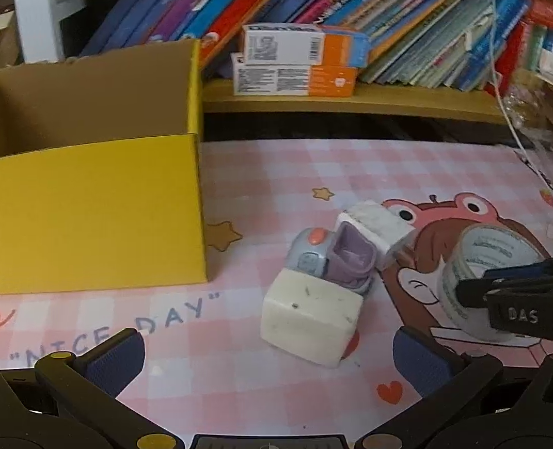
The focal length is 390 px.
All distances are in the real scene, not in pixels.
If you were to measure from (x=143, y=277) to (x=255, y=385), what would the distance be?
0.107m

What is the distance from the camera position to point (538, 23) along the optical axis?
502 millimetres

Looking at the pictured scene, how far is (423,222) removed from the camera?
0.340 m

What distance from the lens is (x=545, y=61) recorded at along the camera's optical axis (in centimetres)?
48.2

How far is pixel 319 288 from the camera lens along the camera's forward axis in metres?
0.219

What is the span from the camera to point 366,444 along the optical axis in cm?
5.6

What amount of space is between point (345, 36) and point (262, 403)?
384 mm

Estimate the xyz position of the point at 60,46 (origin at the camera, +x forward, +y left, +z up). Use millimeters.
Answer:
(328, 226, 190)

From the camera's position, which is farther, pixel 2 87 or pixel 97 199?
pixel 2 87

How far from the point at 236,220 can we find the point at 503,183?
32.5 cm

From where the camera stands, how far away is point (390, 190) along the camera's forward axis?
377mm

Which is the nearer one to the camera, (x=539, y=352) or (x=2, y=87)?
(x=539, y=352)

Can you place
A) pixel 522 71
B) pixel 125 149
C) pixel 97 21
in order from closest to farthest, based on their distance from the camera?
1. pixel 125 149
2. pixel 97 21
3. pixel 522 71

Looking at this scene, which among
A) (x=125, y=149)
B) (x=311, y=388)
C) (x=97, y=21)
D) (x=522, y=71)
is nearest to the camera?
(x=125, y=149)

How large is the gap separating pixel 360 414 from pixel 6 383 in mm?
189

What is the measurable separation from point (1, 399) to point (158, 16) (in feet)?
1.492

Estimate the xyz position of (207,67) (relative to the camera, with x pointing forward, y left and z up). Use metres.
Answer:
(0.441, 0.084, 0.194)

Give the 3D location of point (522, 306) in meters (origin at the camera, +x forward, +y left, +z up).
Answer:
(0.146, -0.111, -0.036)

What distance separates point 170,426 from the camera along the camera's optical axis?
0.189 m

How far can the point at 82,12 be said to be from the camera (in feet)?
1.262

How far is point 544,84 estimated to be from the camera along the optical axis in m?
0.513

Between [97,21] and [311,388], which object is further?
[97,21]

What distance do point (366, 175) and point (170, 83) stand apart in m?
0.226
